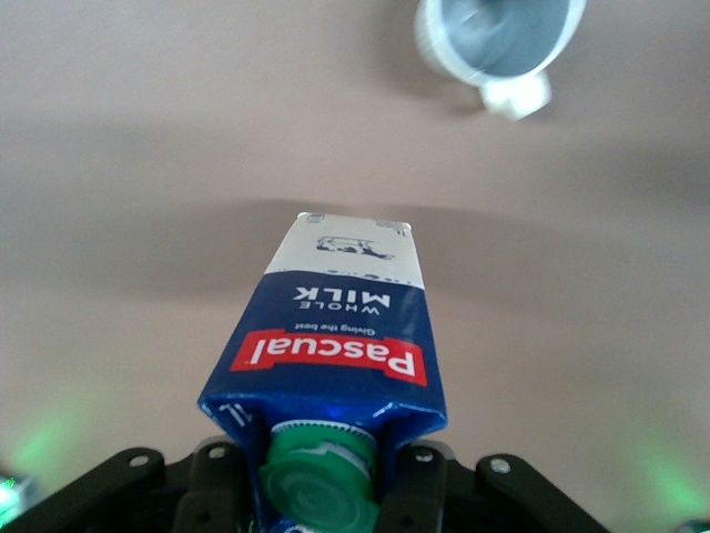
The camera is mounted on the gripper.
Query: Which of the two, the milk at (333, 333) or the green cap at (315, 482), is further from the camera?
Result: The milk is the farther one.
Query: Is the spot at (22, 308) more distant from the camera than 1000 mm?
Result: No.
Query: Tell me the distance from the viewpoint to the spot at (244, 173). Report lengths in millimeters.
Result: I'd say 372 mm.
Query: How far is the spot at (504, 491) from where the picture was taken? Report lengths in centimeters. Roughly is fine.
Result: About 10 cm.
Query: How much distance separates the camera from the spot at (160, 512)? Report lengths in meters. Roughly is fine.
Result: The depth is 0.11 m.
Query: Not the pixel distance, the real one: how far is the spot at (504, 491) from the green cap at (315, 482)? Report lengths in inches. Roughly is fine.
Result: 2 in or so.
